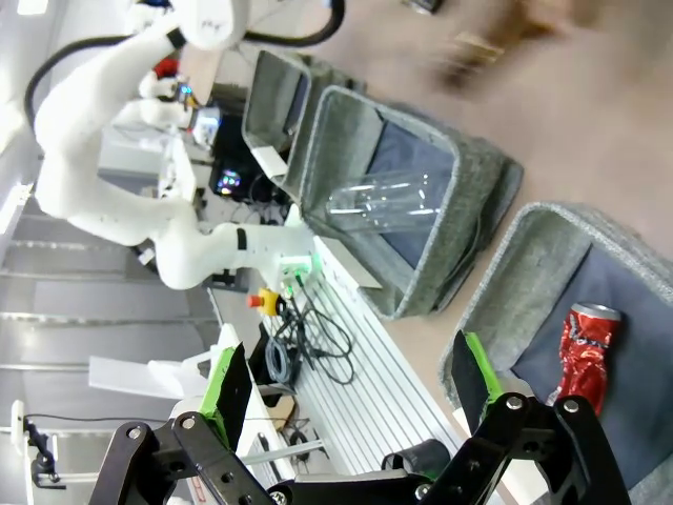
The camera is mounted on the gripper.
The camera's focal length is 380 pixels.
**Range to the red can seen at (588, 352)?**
The red can seen at (588, 352) sits about 281 mm away.

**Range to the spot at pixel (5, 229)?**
The spot at pixel (5, 229) sits about 2734 mm away.

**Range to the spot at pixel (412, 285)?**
The spot at pixel (412, 285) sits about 404 mm away.

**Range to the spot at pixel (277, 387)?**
The spot at pixel (277, 387) sits about 1086 mm away.

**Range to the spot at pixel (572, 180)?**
The spot at pixel (572, 180) sits about 339 mm away.

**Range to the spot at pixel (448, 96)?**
The spot at pixel (448, 96) sits about 479 mm away.

